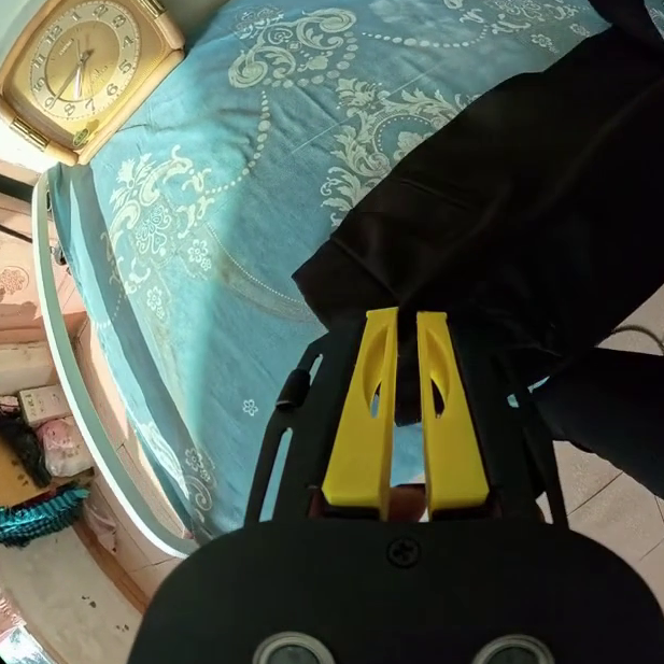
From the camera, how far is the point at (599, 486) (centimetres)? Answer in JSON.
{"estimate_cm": 80.3}
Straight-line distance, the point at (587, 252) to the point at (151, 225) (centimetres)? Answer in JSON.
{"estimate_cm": 71.3}
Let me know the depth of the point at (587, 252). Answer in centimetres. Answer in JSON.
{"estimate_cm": 29.0}
